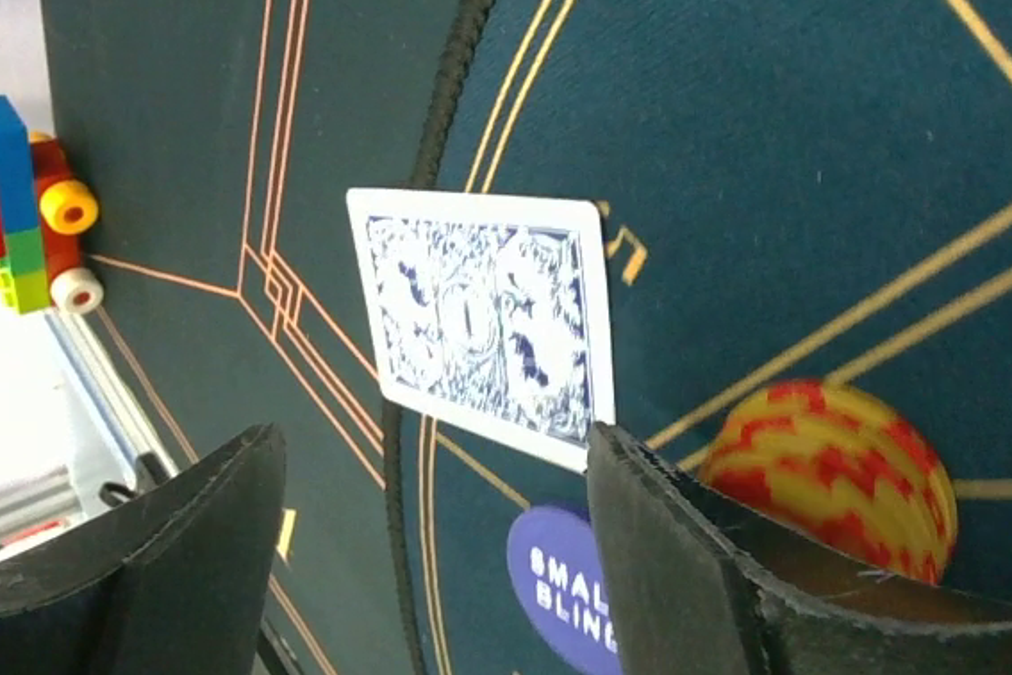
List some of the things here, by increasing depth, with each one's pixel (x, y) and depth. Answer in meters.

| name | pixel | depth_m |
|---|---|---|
| red yellow poker chip | [834, 463] | 0.115 |
| white playing card | [488, 316] | 0.190 |

